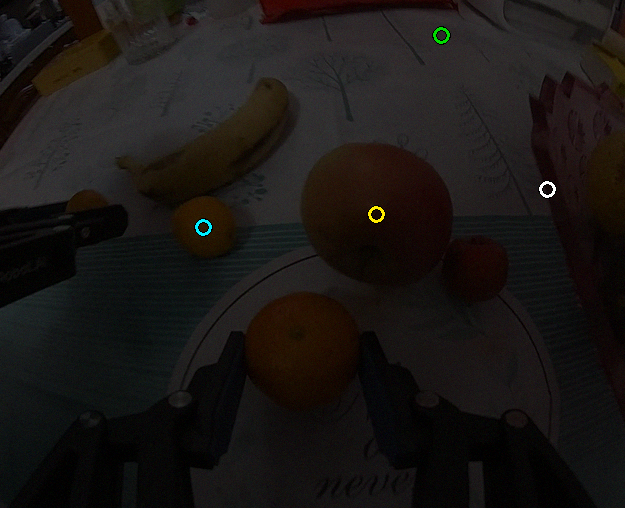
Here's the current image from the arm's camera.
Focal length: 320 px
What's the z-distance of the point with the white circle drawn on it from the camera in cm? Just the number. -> 10
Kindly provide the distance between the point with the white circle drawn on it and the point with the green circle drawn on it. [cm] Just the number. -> 32
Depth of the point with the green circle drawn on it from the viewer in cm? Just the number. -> 29
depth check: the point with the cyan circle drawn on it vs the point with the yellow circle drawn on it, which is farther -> point with the cyan circle drawn on it
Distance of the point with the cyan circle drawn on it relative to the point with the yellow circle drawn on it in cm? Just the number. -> 9
